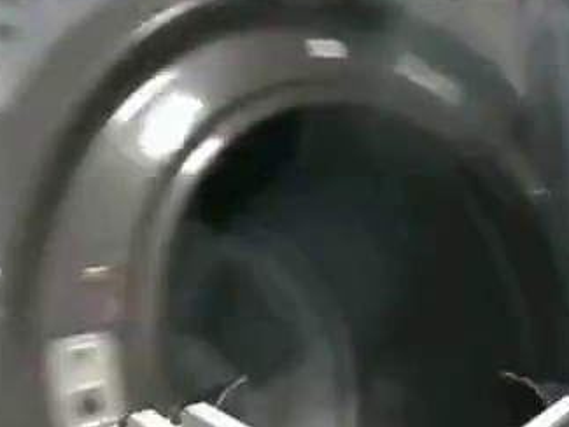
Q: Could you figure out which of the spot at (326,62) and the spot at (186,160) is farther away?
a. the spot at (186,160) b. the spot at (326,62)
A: b
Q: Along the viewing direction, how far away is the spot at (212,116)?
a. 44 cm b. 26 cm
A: a
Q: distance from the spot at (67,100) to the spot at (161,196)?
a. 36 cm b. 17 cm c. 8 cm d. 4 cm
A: c
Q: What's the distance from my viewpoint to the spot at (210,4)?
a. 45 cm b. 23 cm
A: a
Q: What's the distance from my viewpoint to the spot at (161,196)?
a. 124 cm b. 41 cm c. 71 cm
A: b
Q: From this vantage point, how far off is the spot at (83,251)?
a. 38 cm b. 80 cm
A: a
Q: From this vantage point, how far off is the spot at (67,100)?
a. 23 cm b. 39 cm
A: b
